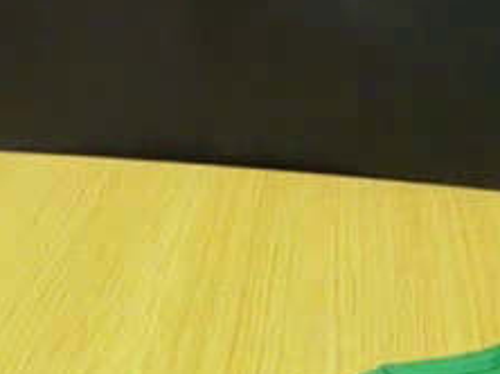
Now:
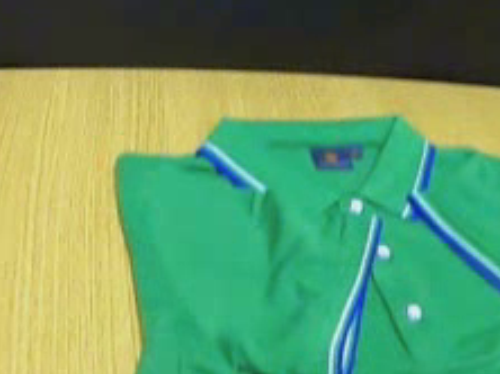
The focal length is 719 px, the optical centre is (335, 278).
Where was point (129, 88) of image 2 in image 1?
[449, 219]
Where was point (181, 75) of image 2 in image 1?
out of view
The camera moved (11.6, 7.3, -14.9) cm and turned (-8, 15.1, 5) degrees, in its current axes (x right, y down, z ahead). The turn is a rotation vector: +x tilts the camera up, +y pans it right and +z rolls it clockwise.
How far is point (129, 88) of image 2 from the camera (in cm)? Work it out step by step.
Match in image 1: (449, 219)
Lens distortion: too large to triangulate
Depth ≈ 52.6 cm
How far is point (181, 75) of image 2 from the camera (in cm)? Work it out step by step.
Match in image 1: out of view, so can't triangulate
Depth ≈ 55.9 cm
